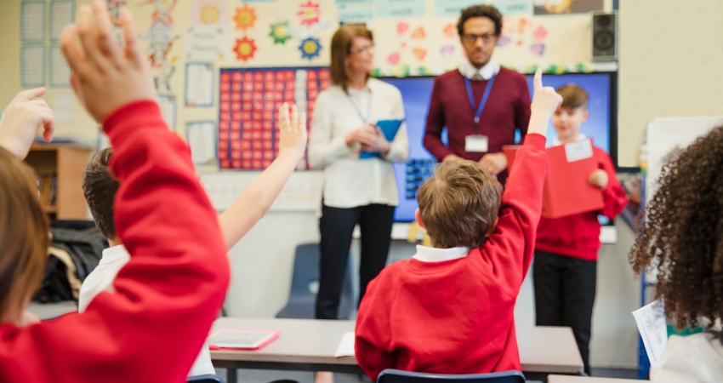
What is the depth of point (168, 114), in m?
3.98
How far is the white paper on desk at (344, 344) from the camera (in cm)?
156.8
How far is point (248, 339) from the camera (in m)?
1.67
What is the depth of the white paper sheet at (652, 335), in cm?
108.9
